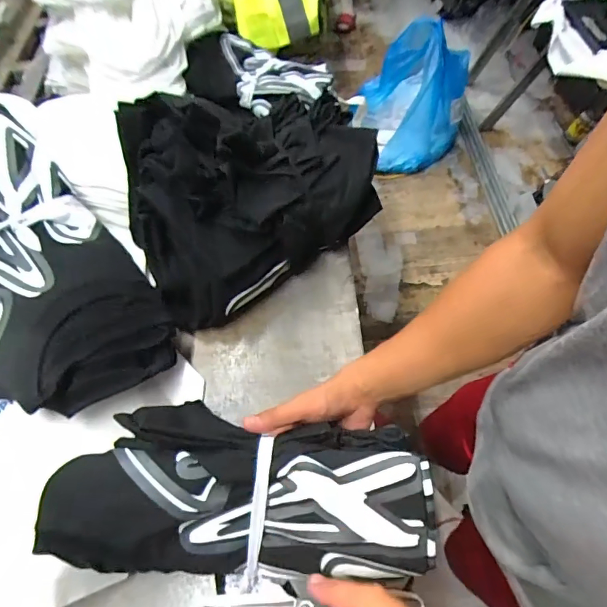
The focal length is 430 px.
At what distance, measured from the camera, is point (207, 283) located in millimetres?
588

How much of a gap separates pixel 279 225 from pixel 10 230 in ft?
1.113

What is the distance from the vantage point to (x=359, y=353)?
615mm

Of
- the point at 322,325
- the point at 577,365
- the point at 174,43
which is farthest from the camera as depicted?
the point at 174,43

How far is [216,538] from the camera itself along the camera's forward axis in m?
0.410

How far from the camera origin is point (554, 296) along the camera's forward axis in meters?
0.369

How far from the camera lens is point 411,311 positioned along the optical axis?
1.515 meters

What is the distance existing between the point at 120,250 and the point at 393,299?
1.146 metres

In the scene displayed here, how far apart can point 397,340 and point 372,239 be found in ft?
4.507

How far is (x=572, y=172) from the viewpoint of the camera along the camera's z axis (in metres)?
0.307

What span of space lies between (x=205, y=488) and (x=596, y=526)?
0.300 metres

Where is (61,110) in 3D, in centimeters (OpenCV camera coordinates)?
(-44.5, -35.3, 79.0)

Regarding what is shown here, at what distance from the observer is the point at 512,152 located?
208.7 cm

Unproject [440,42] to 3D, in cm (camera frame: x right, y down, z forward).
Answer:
(58.0, -110.9, 182.6)

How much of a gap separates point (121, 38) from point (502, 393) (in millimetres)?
841

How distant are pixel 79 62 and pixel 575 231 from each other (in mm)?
892

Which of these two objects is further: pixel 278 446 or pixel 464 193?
pixel 464 193

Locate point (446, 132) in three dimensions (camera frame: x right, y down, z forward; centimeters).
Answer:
(67.8, -80.8, 203.5)

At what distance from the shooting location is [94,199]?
64.8 cm

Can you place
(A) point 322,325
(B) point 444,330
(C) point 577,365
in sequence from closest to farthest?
(C) point 577,365
(B) point 444,330
(A) point 322,325

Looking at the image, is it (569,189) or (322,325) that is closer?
(569,189)

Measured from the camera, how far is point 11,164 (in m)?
0.570
